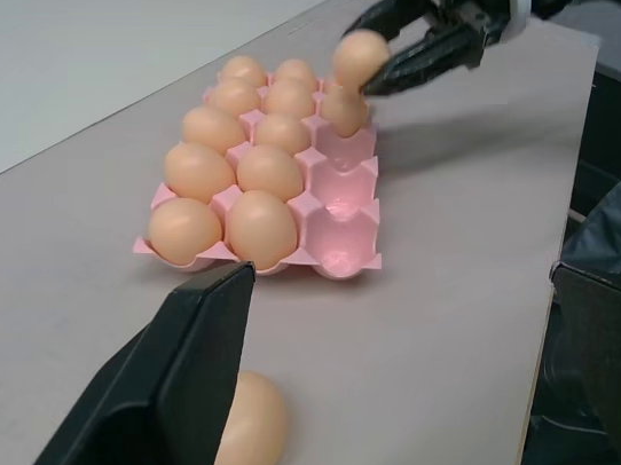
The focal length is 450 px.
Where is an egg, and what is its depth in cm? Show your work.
Position in the image: (260, 225)
Endpoints: (238, 198), (281, 258)
Size in the image = sqrt((281 - 238)^2 + (258 - 198)^2) = 74 px
Actual size ≈ 4.0 cm
Distance = focal length * actual size / size in the image = 450 * 4.0 / 74 = 24.3 cm
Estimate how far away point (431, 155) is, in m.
0.37
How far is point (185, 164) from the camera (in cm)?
26.7
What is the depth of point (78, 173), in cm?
31.2
